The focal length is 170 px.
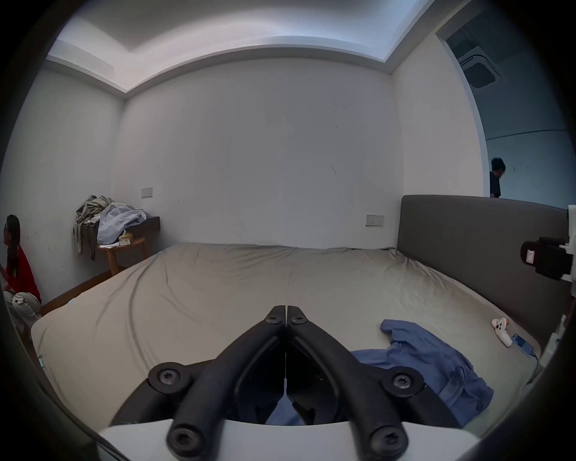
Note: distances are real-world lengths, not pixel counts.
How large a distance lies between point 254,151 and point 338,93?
92.3 centimetres

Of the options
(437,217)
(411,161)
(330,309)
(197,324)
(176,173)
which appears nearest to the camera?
(197,324)

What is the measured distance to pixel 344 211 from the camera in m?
1.330

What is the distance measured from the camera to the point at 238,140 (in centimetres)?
124.1

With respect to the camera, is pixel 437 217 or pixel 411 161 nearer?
pixel 437 217

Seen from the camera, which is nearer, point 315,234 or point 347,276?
point 347,276

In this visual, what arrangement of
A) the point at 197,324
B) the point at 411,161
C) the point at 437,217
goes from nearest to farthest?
the point at 197,324
the point at 437,217
the point at 411,161

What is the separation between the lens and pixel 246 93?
1160 mm

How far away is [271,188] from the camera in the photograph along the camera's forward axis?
130.7 cm

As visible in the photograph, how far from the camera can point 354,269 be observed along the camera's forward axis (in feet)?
3.129

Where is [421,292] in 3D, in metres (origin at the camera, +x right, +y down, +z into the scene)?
(0.646, 0.294, 0.630)

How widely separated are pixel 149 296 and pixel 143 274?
0.267m

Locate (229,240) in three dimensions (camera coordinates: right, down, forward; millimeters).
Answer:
(-496, 73, 1384)

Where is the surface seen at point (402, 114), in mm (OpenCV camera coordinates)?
(1061, -1091, 1102)

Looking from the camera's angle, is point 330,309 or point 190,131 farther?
point 190,131

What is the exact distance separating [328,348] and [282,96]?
1640 mm

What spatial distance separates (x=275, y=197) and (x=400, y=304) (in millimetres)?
1099

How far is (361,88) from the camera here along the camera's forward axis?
44.20 inches

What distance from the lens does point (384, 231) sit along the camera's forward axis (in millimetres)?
1350

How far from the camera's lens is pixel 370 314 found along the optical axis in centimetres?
53.3

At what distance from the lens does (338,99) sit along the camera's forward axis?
3.798ft

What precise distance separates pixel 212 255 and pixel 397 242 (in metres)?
1.517

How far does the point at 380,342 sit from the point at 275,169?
1.269 meters
